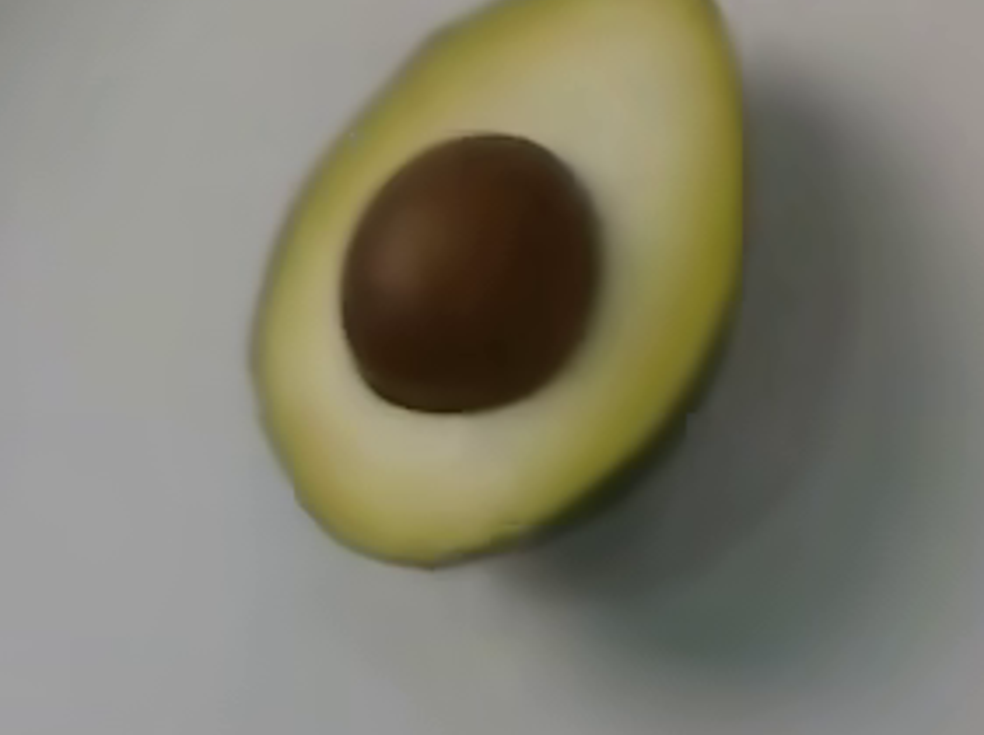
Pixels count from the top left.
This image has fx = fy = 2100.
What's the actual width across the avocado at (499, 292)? 0.083 metres
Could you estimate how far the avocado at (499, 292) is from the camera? 0.270 metres
